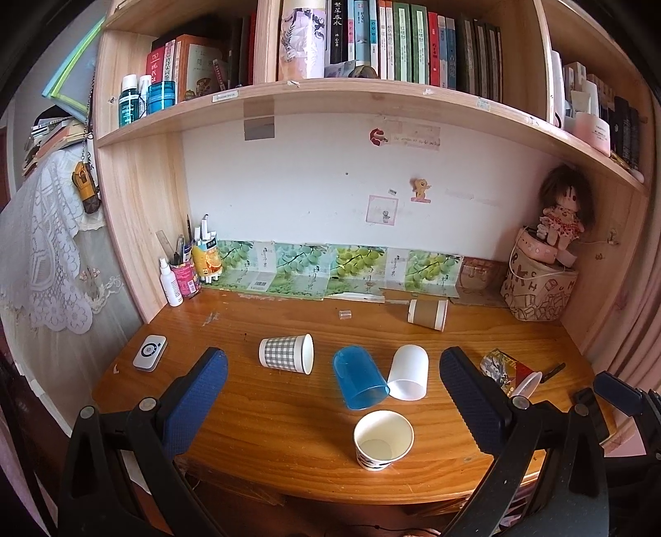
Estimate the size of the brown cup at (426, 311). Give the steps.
Physical span ≈ 6.9 cm
Opposite edges: (424, 327), (430, 296)
Span in the image = √((430 - 424)² + (327 - 296)²) = 32 px
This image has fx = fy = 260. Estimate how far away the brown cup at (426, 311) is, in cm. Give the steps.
Depth = focal length · physical span / span in the image = 260 · 6.9 / 32 = 56.1 cm
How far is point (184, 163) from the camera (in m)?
0.59
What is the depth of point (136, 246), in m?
0.47
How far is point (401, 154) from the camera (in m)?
0.53
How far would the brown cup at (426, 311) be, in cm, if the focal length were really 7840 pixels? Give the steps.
Depth = focal length · physical span / span in the image = 7840 · 6.9 / 32 = 1690.5 cm
